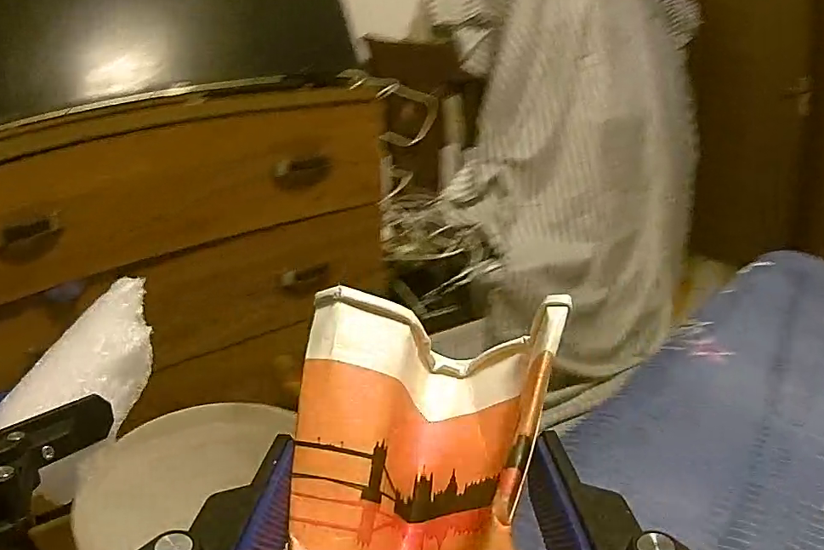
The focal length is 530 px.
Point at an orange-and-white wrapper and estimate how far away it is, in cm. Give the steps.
Position in the image: (413, 446)
Opposite edges: (294, 450), (520, 490)
Size in the image = √((520 - 294)² + (490 - 450)²) = 230 px
Real size ≈ 5.0 cm
Depth = focal length × real size / size in the image = 530 × 5.0 / 230 = 11.5 cm
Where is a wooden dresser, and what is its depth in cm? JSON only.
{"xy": [243, 204], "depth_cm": 74.9}
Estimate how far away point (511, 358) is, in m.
0.12
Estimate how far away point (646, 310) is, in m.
1.48
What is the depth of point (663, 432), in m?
0.49
